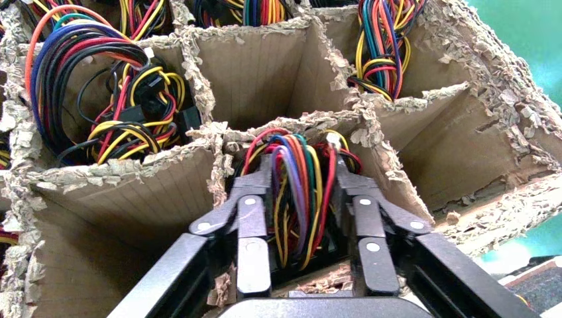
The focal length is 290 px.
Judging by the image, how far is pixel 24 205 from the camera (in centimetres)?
12.5

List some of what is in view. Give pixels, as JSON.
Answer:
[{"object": "power supply", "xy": [295, 192]}]

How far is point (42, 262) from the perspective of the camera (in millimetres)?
125

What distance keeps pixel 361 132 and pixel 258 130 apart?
0.063 meters

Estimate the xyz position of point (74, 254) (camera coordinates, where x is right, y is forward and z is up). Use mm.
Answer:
(-109, 150, -49)

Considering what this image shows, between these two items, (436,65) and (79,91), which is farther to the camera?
(436,65)

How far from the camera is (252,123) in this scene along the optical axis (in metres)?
0.291

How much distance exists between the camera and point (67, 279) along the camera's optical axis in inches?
5.45

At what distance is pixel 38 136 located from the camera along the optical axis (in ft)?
0.481

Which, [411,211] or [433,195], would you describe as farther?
[433,195]

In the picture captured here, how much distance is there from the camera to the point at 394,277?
7.3 centimetres

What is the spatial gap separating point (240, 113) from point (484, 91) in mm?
193

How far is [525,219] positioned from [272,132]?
0.136 meters

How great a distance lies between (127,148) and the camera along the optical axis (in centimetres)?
15.5

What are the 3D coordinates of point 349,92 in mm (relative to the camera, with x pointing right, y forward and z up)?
(43, 186, 45)

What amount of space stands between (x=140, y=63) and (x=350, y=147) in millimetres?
135

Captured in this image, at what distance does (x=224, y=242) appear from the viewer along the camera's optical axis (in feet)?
0.311

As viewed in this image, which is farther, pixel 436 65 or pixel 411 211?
pixel 436 65
